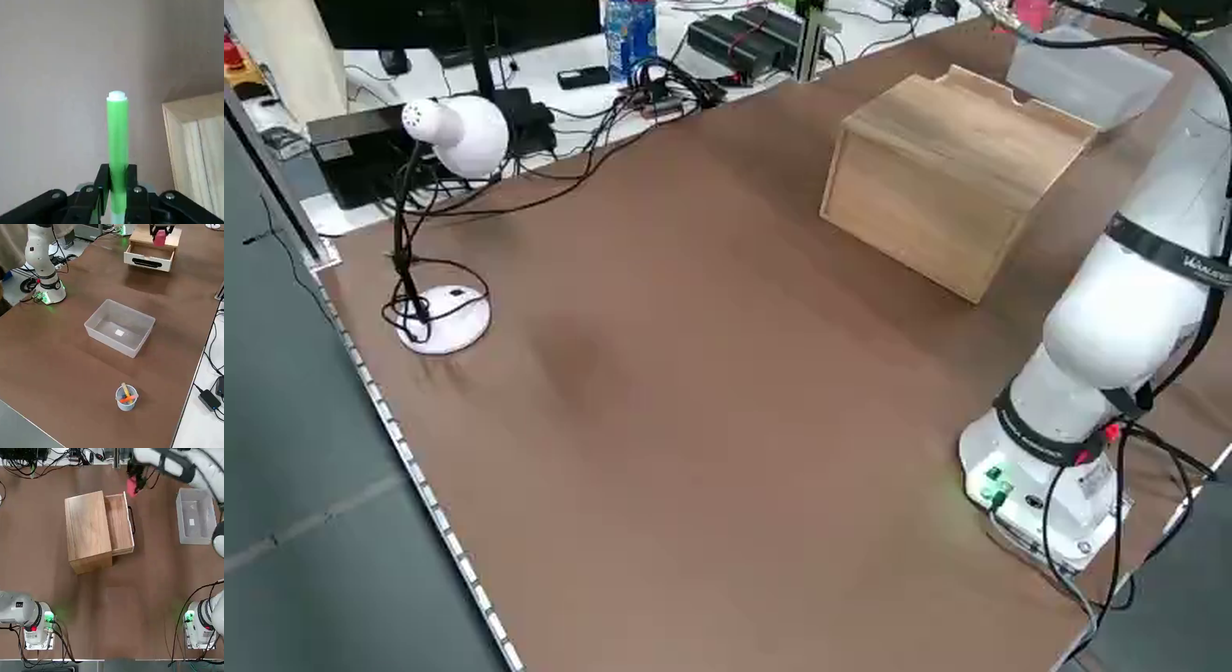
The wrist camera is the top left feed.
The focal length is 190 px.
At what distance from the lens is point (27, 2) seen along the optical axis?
0.500 meters

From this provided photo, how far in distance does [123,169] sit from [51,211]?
0.212 feet

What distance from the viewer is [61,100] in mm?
551

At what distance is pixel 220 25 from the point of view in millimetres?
467

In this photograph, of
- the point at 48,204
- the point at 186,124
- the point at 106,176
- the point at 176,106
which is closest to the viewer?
the point at 48,204

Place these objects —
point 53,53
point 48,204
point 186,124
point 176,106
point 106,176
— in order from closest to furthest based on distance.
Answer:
point 48,204 < point 106,176 < point 186,124 < point 176,106 < point 53,53

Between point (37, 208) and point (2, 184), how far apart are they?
632 mm

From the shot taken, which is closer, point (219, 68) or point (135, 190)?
point (135, 190)

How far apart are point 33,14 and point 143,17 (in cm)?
28.2

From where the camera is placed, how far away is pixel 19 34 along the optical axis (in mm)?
519

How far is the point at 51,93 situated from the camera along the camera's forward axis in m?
0.549

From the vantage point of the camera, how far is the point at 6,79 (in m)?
0.549

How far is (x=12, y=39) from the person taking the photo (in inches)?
20.63

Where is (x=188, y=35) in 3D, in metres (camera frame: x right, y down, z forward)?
(0.199, -0.200, 0.480)

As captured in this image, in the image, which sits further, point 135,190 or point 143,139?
point 143,139

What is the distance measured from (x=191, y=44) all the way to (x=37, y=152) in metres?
0.535

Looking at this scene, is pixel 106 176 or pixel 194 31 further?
pixel 194 31

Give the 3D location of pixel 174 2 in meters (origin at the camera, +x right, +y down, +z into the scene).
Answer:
(0.158, -0.276, 0.466)

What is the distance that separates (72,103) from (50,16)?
23.1cm

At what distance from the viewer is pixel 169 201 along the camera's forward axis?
0.316 ft

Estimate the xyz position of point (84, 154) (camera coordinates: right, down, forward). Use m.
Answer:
(-0.081, 0.128, 0.584)

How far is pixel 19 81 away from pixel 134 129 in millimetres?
346

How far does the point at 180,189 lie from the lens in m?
0.487
